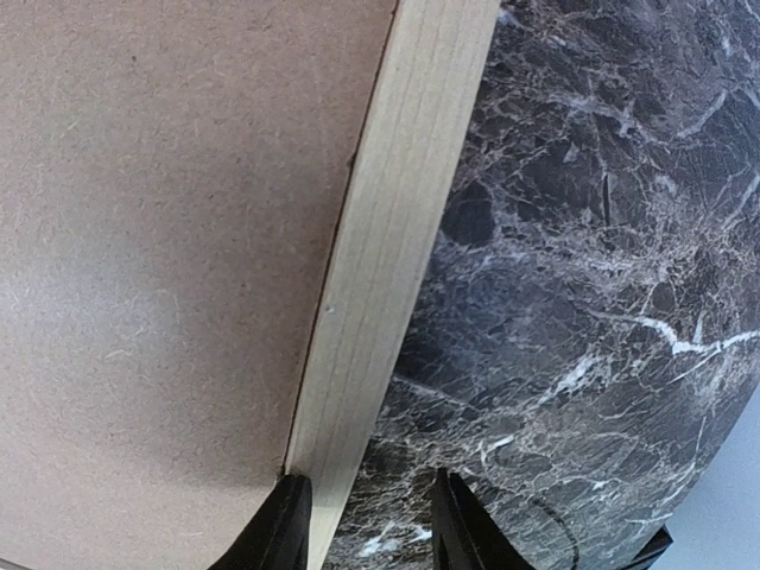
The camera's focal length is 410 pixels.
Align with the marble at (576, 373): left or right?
right
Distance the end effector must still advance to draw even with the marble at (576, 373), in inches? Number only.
1.8
